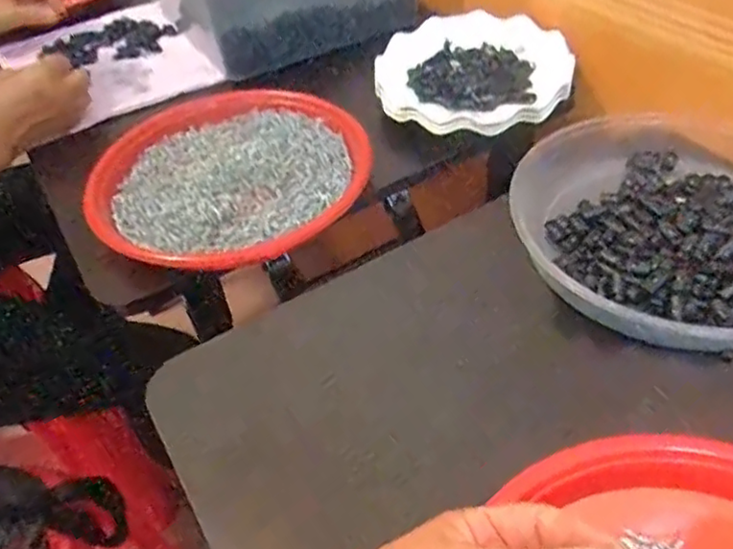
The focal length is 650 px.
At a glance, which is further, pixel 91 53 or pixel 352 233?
pixel 91 53

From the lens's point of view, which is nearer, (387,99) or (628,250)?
(628,250)

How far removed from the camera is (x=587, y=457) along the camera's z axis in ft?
1.124

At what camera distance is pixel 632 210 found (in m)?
0.475

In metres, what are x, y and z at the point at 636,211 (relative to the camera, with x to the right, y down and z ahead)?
(0.197, -0.046, 0.472)

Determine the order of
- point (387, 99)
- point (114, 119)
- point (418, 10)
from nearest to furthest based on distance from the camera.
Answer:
point (387, 99) < point (114, 119) < point (418, 10)

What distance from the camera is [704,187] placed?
507mm

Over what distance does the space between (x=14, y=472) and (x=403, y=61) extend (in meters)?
0.581

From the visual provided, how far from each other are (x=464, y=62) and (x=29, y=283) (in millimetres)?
515

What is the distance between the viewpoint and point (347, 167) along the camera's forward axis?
22.45 inches

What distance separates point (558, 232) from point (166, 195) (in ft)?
1.084

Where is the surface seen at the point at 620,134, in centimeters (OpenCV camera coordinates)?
(21.9, -12.1, 55.9)

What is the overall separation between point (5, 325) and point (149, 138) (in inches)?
10.79

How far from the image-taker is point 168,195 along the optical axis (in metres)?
0.562

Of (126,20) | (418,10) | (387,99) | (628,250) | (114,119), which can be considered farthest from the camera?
(126,20)

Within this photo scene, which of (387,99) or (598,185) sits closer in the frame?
(598,185)

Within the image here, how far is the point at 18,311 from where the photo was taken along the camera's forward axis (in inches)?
27.77

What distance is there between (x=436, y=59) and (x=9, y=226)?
18.22 inches

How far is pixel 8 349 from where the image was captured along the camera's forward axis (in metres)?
0.719

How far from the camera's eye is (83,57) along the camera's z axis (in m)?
0.849

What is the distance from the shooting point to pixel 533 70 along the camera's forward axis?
0.640 m

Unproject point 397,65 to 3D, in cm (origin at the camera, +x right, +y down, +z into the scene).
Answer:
(3.2, -21.1, 65.5)
